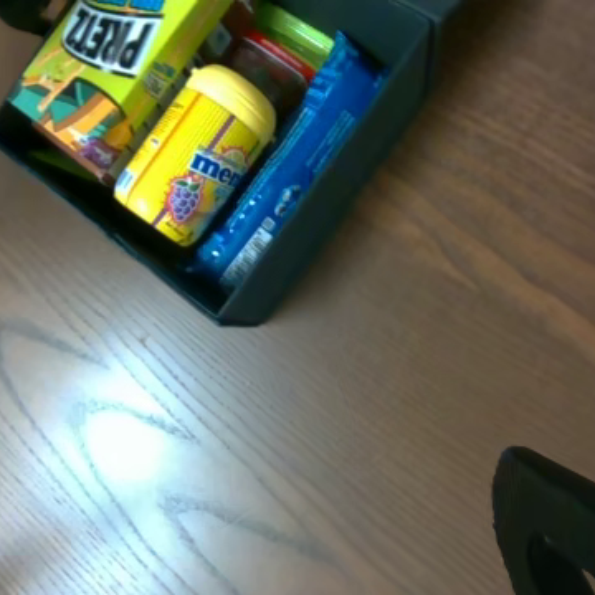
Suppose the lens faces north horizontally: is the yellow can @ (205, 142) more to the west or east of the image centre?
west
To crop the yellow can @ (205, 142) out of this picture while leaving the blue packet @ (346, 88) in, which edge, right or left, should the crop come from?
left
Sideways bump of the blue packet @ (346, 88) with the gripper: leading edge is left or right, camera view?
right
